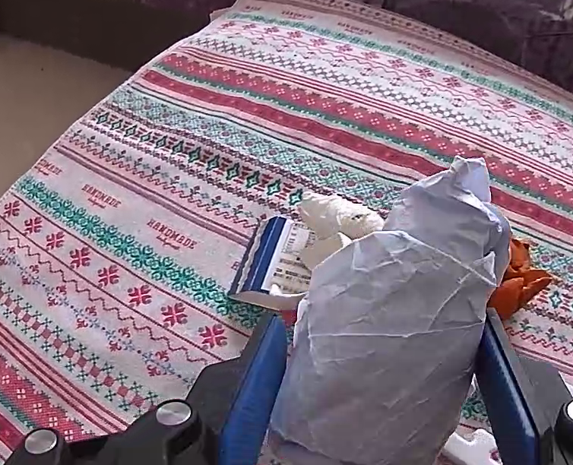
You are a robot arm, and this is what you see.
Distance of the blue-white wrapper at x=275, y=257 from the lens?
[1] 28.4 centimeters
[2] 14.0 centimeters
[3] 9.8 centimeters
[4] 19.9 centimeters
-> [1] 28.4 centimeters
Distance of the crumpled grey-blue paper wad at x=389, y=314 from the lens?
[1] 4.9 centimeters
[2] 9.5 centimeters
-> [2] 9.5 centimeters
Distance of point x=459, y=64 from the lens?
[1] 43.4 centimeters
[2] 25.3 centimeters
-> [1] 43.4 centimeters
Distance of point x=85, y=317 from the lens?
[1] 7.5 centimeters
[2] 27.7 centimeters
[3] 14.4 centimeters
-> [2] 27.7 centimeters
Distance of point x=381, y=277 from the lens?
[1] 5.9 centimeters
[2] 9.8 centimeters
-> [2] 9.8 centimeters
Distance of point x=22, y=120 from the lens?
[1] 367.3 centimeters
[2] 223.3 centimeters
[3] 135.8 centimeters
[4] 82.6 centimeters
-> [4] 82.6 centimeters
